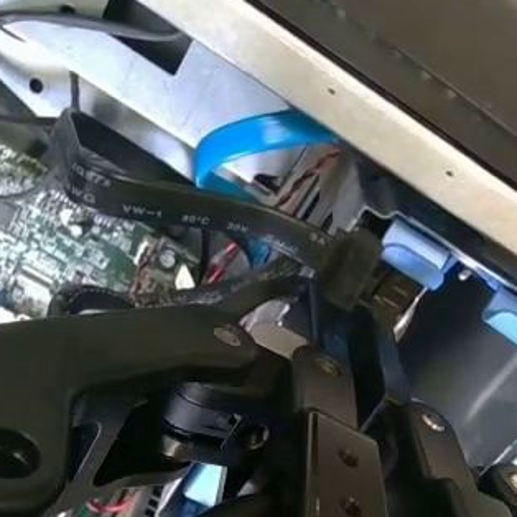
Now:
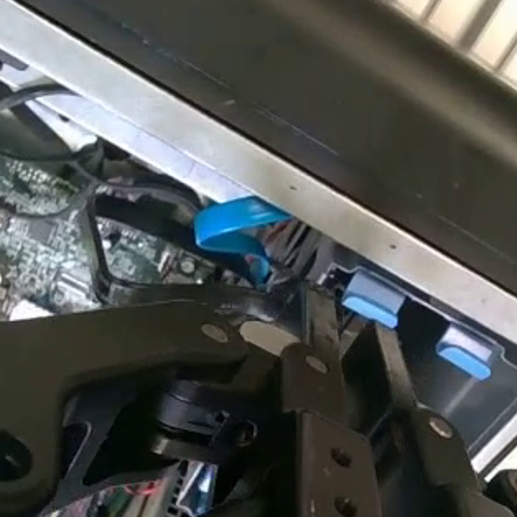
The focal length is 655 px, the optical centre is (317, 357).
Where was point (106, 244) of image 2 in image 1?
[75, 232]
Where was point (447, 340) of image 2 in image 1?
[494, 307]
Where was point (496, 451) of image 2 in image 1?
out of view
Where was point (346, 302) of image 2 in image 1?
[384, 253]
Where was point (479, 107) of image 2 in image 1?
out of view
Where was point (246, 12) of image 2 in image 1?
out of view
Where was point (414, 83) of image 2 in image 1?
out of view
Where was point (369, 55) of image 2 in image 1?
out of view
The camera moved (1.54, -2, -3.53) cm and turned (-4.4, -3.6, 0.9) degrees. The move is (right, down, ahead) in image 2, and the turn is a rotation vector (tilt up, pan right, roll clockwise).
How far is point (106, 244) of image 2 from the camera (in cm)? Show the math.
In image 1: (75, 232)
Lens distortion: small
Corrected for the turn = (75, 232) rotated by (4.4, 3.6, -0.9) degrees = (115, 186)
Shift in y = 186 - 244 = -58 px
Pixels from centre = 186 - 357 = -171 px
Depth = (focal length · move down - pixels from centre · move ahead) / shift = (655 · (-2) - (-171) · (-3.53)) / (-58) = (-1310 - 603.63) / (-58) = -1913.63 / (-58) = 33.0 cm
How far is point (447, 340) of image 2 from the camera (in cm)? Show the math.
In image 1: (494, 307)
Lens distortion: small
Corrected for the turn = (494, 307) rotated by (4.4, 3.6, -0.9) degrees = (540, 251)
Shift in x = 540 - 447 = 93 px
Pixels from centre = 540 - 317 = 223 px
Depth = (focal length · move right - pixels from centre · move ahead) / shift = (655 · 1.54 - 223 · (-3.53)) / 93 = (1008.7 - (-787.19)) / 93 = 1795.89 / 93 = 19.3 cm
